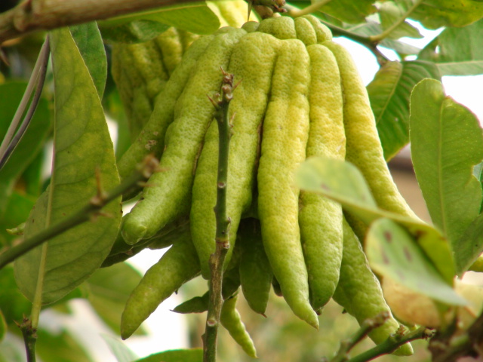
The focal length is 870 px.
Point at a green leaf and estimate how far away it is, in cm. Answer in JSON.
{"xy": [72, 182], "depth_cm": 41.5}
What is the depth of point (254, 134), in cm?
42.1
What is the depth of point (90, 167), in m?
0.408
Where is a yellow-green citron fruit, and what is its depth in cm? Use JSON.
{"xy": [282, 175], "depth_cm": 40.3}
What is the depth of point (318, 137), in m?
0.421
